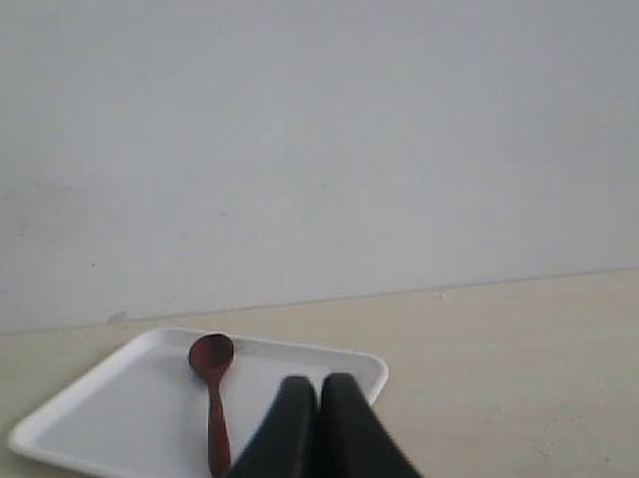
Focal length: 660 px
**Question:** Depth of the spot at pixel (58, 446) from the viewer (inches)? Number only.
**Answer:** 20.2

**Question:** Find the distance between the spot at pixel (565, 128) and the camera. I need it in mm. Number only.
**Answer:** 646

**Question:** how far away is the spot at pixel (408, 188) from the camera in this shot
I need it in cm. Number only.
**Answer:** 66.5

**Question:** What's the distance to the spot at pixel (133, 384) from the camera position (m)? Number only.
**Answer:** 0.589

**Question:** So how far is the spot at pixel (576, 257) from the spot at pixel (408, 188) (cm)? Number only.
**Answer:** 19.7

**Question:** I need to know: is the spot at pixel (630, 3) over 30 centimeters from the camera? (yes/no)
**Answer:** yes

